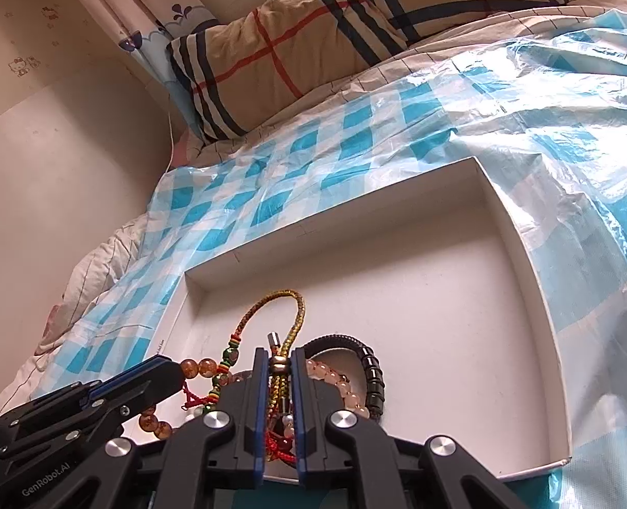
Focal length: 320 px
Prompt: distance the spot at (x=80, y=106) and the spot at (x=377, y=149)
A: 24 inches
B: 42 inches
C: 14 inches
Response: B

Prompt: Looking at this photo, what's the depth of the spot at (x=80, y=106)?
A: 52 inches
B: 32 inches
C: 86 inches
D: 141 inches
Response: B

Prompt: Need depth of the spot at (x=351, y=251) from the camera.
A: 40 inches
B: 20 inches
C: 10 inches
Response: C

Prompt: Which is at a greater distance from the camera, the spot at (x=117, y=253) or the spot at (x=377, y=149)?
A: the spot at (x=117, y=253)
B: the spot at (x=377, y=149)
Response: A

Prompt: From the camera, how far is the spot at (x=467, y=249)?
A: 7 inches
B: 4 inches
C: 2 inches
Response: A

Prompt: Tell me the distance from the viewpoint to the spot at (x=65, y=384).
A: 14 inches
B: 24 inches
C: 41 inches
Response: A

